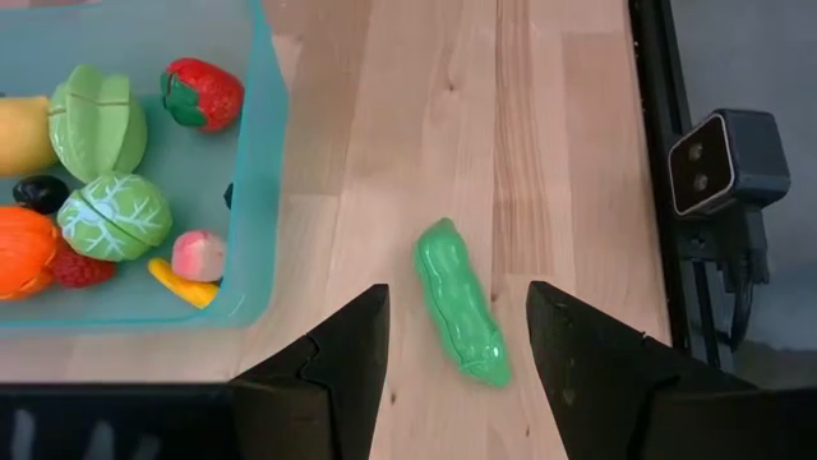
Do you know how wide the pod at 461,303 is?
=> About 2.7 cm, judging by the image.
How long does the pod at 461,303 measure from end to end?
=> 8.4 cm end to end.
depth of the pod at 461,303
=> It's about 19.7 cm away.
